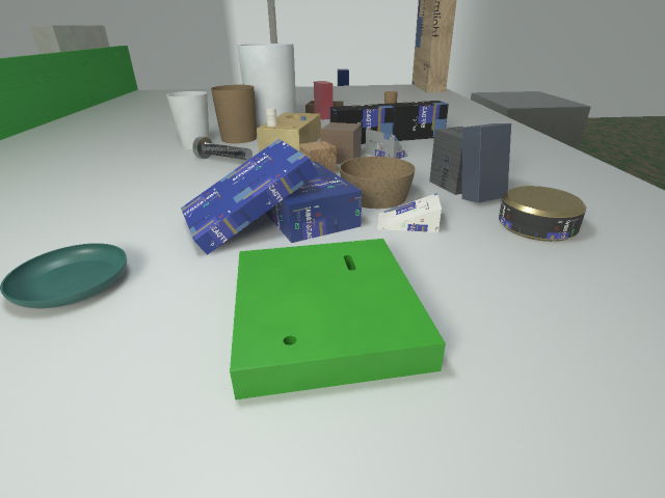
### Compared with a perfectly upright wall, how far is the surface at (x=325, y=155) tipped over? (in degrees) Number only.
0

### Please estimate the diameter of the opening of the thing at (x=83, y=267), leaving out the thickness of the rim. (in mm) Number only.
96

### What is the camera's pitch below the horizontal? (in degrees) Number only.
29

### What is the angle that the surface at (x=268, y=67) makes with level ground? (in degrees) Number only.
89

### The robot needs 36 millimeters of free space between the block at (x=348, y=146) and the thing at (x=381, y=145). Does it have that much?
no

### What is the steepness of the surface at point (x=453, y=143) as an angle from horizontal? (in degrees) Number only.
90

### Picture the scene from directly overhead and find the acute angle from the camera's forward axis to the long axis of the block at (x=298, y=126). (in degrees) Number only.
14

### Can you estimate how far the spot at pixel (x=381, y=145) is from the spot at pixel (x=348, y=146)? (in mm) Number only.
73

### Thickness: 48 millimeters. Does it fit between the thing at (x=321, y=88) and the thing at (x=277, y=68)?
yes

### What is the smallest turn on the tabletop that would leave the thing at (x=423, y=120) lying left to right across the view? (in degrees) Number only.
14

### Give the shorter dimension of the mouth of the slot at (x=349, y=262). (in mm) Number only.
7

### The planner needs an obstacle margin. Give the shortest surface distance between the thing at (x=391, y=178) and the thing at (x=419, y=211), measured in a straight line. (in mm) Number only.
13

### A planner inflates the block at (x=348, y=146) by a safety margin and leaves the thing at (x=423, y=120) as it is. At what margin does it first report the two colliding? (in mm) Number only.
52

